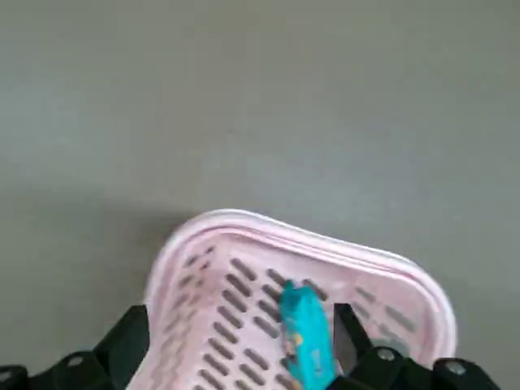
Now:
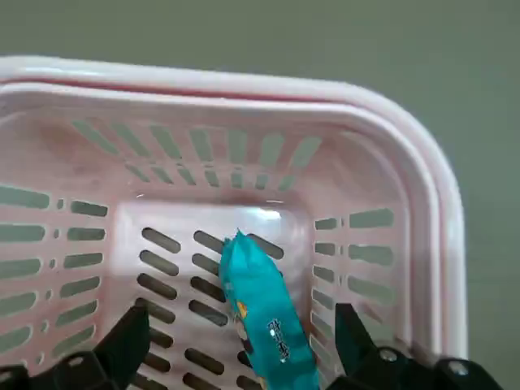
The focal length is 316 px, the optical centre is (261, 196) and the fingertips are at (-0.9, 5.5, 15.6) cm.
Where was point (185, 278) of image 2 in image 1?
[256, 299]
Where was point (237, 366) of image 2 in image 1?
[280, 367]
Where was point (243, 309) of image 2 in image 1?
[302, 340]
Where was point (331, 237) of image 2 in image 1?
[368, 307]
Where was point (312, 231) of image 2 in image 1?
[351, 288]
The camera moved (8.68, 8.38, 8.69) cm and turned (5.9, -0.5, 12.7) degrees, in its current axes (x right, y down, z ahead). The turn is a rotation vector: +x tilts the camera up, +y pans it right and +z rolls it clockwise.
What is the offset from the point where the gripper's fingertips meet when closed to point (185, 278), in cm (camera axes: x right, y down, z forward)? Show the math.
Same point in image 1: (256, 299)
Lens distortion: small
Without the rotation = (256, 299) rotated by (-5.9, 0.5, -12.7) degrees = (286, 334)
Parallax in x = 286 - 185 = 101 px
Pixels from centre = 286 - 261 = 25 px
Depth = (focal length * move right - pixels from centre * move ahead) / parallax = (316 * 8.68 - 25 * 8.69) / 101 = (2742.88 - 217.25) / 101 = 2525.63 / 101 = 25.0 cm
Right of the camera = (x - centre x) * depth / focal length = (185 - 261) * 25.0 / 316 = -6.0 cm
Down from the camera = (y - centre y) * depth / focal length = (278 - 196) * 25.0 / 316 = 6.5 cm
From the fingertips = (right, down, depth) - fingertips = (-6.0, 6.5, 25.0) - (-0.9, 5.5, 15.6) = (-5.1, 1.0, 9.4) cm
Between the fingers? no
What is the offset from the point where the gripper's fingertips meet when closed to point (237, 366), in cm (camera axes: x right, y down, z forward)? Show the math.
Same point in image 1: (280, 367)
Lens distortion: small
Without the rotation = (280, 367) rotated by (-5.9, 0.5, -12.7) degrees = (327, 402)
Parallax in x = 327 - 237 = 90 px
Pixels from centre = 327 - 261 = 66 px
Depth = (focal length * move right - pixels from centre * move ahead) / parallax = (316 * 8.68 - 66 * 8.69) / 90 = (2742.88 - 573.54) / 90 = 2169.34 / 90 = 24.1 cm
Right of the camera = (x - centre x) * depth / focal length = (237 - 261) * 24.1 / 316 = -1.8 cm
Down from the camera = (y - centre y) * depth / focal length = (366 - 196) * 24.1 / 316 = 13.0 cm
From the fingertips = (right, down, depth) - fingertips = (-1.8, 13.0, 24.1) - (-0.9, 5.5, 15.6) = (-0.9, 7.5, 8.5) cm
Between the fingers? no
